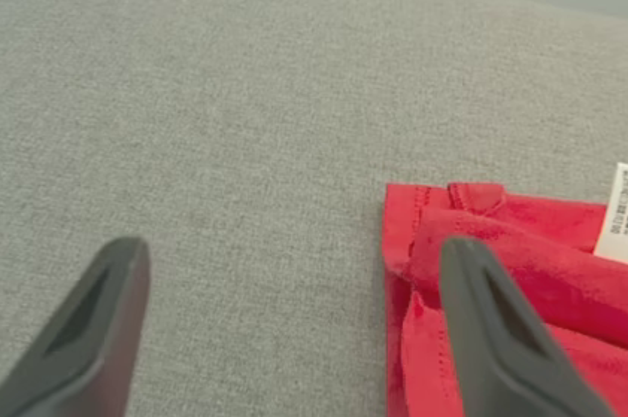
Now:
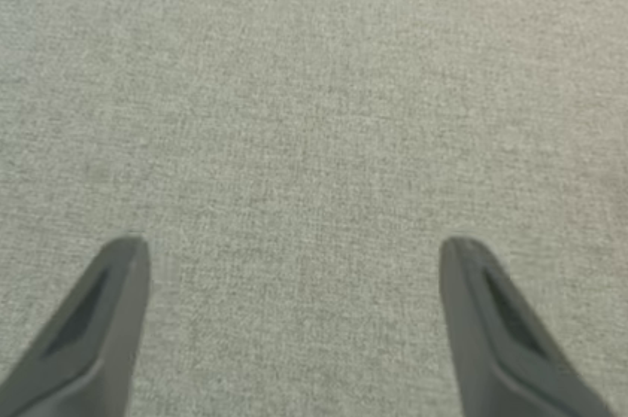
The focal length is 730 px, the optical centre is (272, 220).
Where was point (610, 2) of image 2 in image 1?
[617, 110]
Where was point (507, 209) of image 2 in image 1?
hidden
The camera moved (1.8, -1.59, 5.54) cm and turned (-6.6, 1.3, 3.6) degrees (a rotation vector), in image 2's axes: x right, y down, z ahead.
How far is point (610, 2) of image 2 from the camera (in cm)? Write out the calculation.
Match in image 1: (617, 110)
Lens distortion: small
Corrected for the turn = (617, 110) rotated by (6.6, -1.3, -3.6) degrees = (595, 2)
Parallax in x = 595 - 610 = -15 px
Pixels from centre = 595 - 272 = 323 px
Depth = (focal length · move right - pixels from centre · move ahead) / parallax = (730 · 1.8 - 323 · 5.54) / (-15) = (1314 - 1789.42) / (-15) = -475.42 / (-15) = 31.7 cm
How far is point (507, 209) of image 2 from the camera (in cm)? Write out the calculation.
Match in image 1: hidden, so can't triangulate
Estimated depth ≈ 22.2 cm
